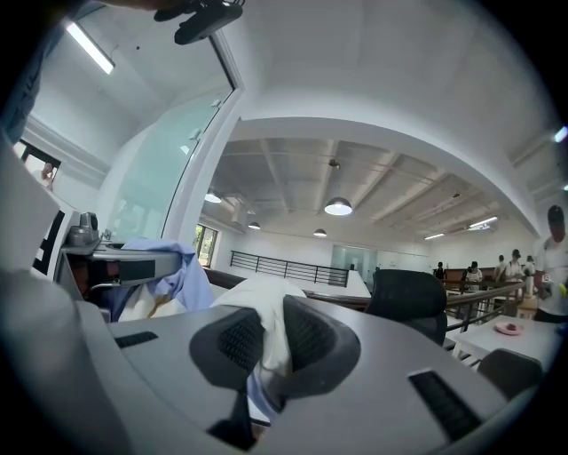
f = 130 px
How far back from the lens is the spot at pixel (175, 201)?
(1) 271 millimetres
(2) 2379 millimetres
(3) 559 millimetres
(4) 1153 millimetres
3
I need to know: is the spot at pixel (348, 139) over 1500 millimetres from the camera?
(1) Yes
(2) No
2
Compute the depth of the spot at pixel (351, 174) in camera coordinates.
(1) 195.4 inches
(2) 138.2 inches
2
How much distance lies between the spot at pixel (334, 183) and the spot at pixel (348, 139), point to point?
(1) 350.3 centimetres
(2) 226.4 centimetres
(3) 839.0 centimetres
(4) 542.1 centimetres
1
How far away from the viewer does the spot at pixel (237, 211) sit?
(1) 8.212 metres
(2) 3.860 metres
2
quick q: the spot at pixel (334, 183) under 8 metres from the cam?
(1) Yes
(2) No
1
